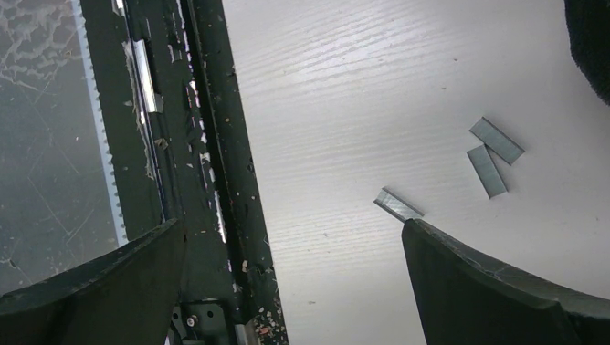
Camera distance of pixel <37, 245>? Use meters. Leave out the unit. 0.436
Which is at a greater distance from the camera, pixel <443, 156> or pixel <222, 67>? pixel <222, 67>
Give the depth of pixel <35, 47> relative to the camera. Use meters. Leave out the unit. 0.419
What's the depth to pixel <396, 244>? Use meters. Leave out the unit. 0.300
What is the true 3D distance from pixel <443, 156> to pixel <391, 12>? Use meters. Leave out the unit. 0.112
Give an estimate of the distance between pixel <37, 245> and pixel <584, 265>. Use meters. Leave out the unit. 0.518
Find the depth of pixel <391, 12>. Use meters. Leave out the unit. 0.292
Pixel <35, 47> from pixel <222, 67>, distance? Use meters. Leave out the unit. 0.231
